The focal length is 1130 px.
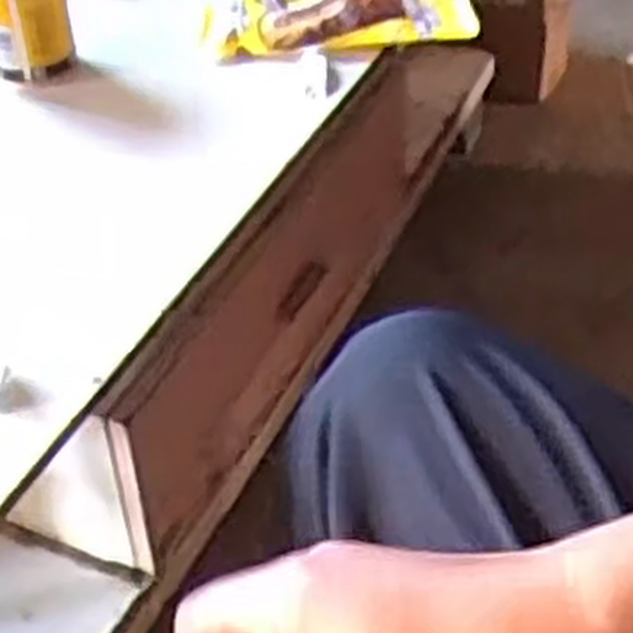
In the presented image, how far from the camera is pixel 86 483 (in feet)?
2.85

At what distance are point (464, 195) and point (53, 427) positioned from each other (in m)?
0.88

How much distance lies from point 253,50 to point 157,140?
0.380 ft

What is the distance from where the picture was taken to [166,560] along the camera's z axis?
3.081 ft

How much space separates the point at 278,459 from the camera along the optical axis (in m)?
1.08

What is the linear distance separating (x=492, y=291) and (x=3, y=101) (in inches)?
25.74

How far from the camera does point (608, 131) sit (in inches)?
59.05

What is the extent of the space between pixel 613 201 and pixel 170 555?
756 mm

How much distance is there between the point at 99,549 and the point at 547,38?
98.1cm

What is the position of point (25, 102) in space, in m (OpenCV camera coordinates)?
(-0.207, -0.152, 0.795)

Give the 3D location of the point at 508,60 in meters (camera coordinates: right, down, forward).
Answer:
(0.257, -0.342, 1.507)

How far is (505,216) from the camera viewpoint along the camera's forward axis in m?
1.36

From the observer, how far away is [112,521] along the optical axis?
88.3 cm

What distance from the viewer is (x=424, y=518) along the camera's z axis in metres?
0.52

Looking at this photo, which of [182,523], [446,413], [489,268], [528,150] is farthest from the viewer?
[528,150]

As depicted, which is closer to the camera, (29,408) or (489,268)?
(29,408)

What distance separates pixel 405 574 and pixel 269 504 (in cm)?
74.5

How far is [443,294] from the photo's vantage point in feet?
4.23

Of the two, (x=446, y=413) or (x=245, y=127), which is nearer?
(x=446, y=413)

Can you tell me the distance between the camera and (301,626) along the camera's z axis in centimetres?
35.4

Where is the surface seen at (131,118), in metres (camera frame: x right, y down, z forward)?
(-0.132, -0.141, 0.799)

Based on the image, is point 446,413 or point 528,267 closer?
point 446,413

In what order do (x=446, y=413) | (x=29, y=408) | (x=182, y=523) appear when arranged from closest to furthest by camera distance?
(x=446, y=413)
(x=29, y=408)
(x=182, y=523)
